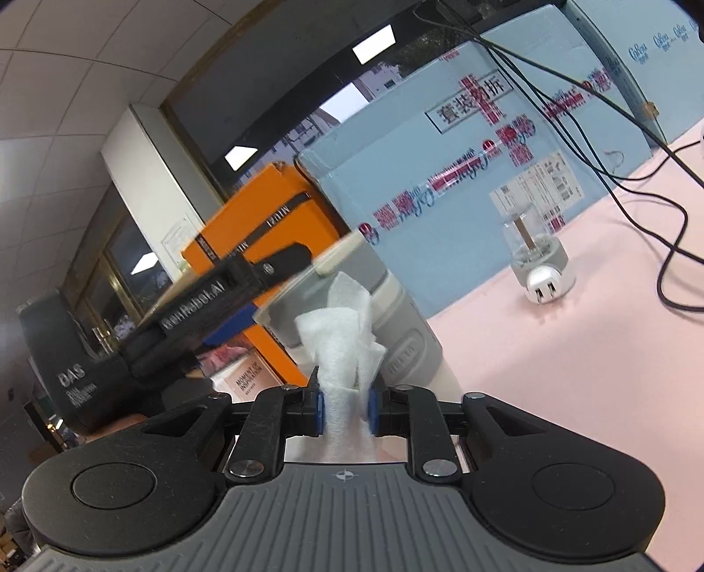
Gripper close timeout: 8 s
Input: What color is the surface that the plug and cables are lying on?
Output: Pale pink
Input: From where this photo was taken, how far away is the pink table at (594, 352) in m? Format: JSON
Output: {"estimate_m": 0.18}
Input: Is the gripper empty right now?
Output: No
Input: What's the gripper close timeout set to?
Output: 8 s
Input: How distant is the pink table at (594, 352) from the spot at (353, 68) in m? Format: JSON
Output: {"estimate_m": 3.95}
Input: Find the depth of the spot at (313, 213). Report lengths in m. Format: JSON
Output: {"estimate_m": 0.43}
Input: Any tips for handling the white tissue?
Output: Grip it gently so it doesn't tear.
